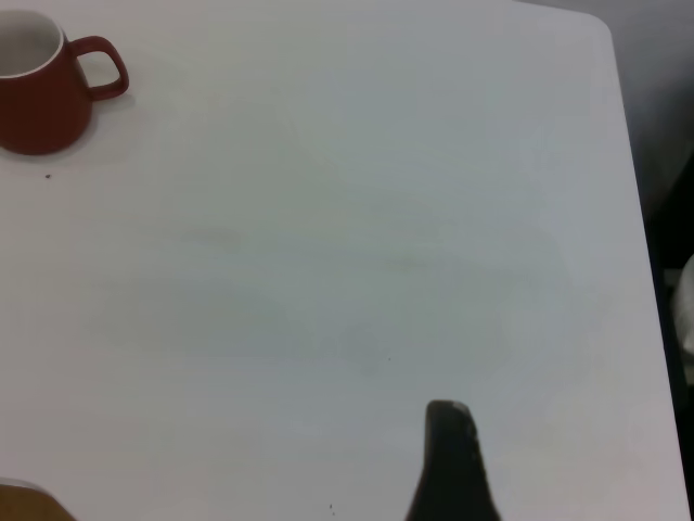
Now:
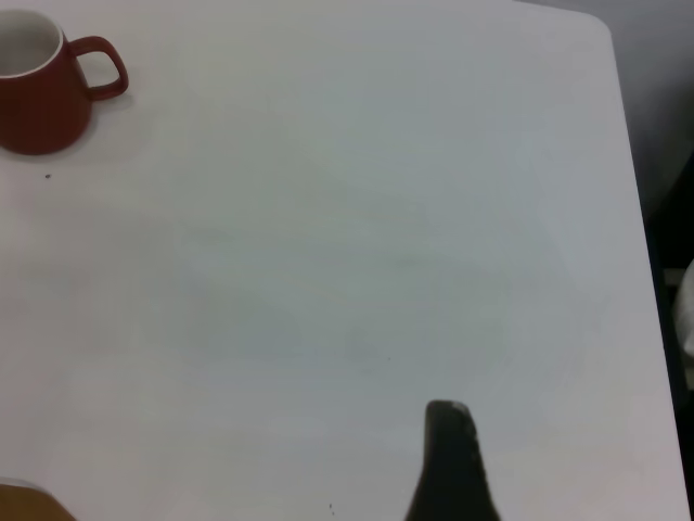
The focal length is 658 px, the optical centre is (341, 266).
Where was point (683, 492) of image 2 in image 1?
[683, 491]
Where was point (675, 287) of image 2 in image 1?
[672, 287]
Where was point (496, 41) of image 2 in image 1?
[496, 41]
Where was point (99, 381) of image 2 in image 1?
[99, 381]
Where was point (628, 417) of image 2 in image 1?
[628, 416]
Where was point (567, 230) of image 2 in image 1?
[567, 230]
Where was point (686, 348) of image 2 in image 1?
[686, 347]
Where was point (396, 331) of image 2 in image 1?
[396, 331]
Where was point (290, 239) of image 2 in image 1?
[290, 239]
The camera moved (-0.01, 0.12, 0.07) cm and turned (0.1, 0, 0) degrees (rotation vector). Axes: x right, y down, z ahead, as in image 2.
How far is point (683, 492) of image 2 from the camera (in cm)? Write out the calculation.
Match in image 1: (683, 491)
Lens distortion: small
Without the rotation = (683, 491) rotated by (-0.1, 0, 0) degrees = (683, 492)
Shift in x = 683 − 683 = 0 px, too small to triangulate
Estimated depth ≈ 46.1 cm
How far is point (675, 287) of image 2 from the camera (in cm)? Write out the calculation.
Match in image 1: (672, 287)
Lens distortion: small
Without the rotation = (672, 287) rotated by (-0.1, 0, 0) degrees = (672, 288)
Shift in x = 672 − 675 = -3 px, too small to triangulate
Estimated depth ≈ 73.3 cm
